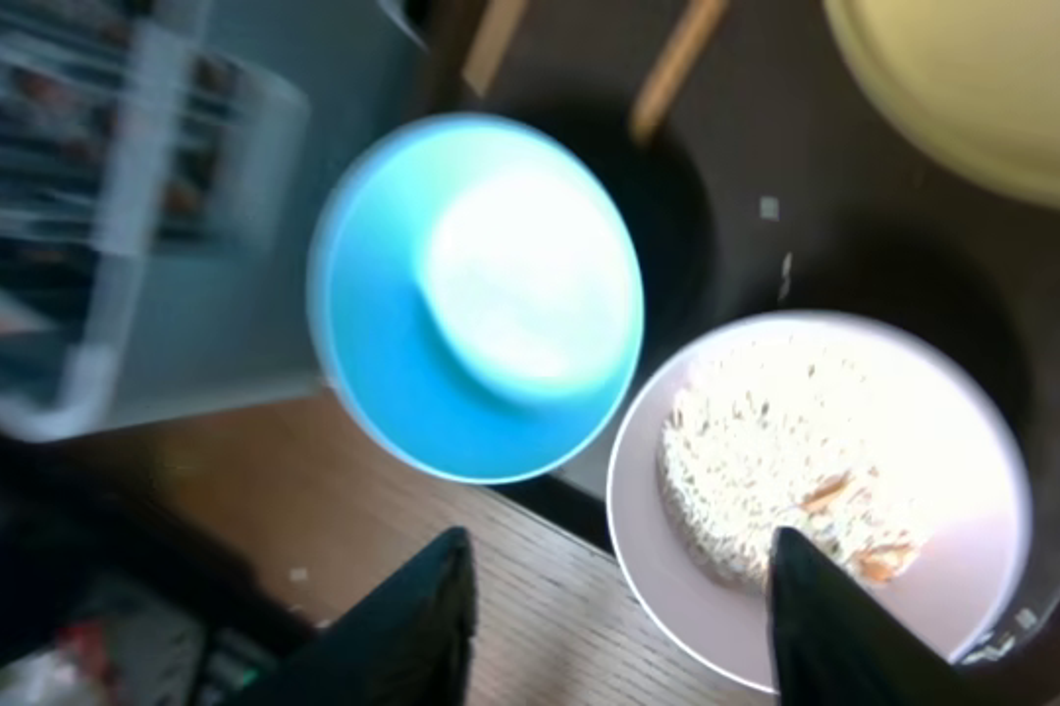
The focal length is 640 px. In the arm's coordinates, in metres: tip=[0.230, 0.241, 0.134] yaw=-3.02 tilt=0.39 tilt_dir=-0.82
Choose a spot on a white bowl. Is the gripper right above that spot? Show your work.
White bowl: pixel (949, 595)
Where the gripper would land: (706, 407)
Offset right in the image ≈ 0.082 m
Offset up in the image ≈ -0.057 m
Image right, in the arm's axes = (cos(yaw), sin(yaw)) = (cos(-3.02), sin(-3.02)) = (-0.993, -0.121)
Image up, in the arm's axes = (-sin(yaw), cos(yaw)) = (0.121, -0.993)
Move = offset right × image right + offset up × image up = 0.082 × (-0.993, -0.121) + (-0.057) × (0.121, -0.993) = (-0.088, 0.047) m
Target = tip + move = (0.230, 0.241) + (-0.088, 0.047) = (0.142, 0.288) m
Length of the move = √((-0.088)² + 0.047²) = 0.100 m
Lined up (within 0.02 m)? 0.100 ≥ 0.02, so no
